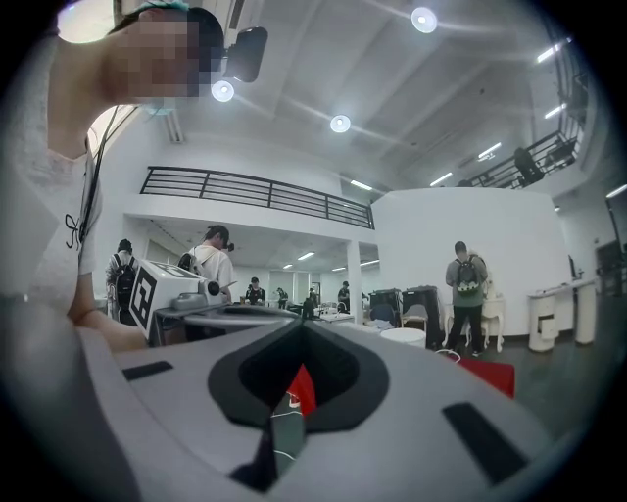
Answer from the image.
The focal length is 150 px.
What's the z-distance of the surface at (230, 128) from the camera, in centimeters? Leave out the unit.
272.1

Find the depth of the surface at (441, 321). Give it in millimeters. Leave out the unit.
1792

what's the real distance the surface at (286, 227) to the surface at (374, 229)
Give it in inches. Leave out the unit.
92.0

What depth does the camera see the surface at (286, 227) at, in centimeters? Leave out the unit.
292.5

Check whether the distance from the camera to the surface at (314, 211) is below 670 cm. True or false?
True

